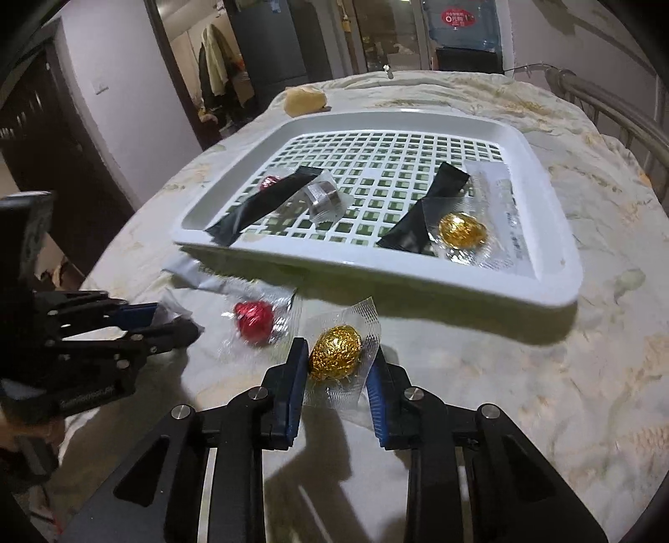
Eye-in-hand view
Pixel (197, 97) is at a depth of 102.7 inches.
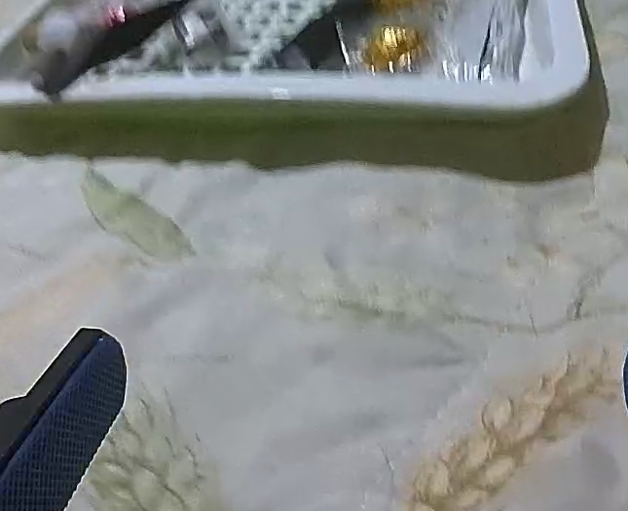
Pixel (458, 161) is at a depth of 8.6 inches.
